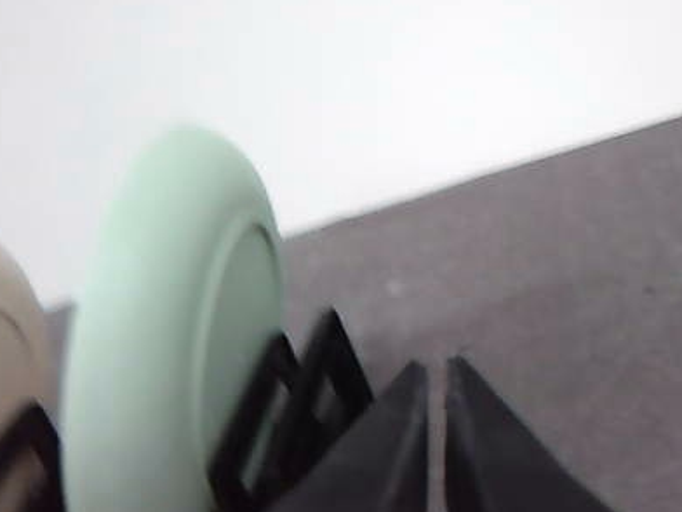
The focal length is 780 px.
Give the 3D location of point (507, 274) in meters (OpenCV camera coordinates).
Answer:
(0.107, 0.012, 0.503)

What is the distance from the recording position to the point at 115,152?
2.490 feet

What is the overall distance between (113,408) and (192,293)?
2.22 inches

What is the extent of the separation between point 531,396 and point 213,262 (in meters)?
0.17

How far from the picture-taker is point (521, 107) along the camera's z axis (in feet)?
2.17

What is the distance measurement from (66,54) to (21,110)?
0.238 feet

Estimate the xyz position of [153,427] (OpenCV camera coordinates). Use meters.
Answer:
(-0.064, 0.059, 0.290)

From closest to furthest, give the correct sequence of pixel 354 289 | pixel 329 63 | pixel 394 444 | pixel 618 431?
pixel 394 444
pixel 618 431
pixel 354 289
pixel 329 63

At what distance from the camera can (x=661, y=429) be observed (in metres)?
0.35

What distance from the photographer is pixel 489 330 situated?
455 mm

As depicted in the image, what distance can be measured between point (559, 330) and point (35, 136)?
54.1 cm

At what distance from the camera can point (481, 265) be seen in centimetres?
52.9

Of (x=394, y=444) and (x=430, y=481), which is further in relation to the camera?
(x=430, y=481)

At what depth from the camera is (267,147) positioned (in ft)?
2.41

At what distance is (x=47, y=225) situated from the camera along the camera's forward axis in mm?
797

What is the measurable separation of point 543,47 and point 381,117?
0.15 metres

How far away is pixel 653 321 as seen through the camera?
410 millimetres

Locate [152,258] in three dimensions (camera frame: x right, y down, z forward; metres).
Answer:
(-0.068, 0.001, 0.298)

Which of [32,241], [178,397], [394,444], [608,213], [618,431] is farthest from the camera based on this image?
[32,241]

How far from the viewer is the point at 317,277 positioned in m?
0.62

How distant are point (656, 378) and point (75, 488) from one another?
26.0 centimetres

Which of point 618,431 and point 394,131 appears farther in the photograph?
point 394,131
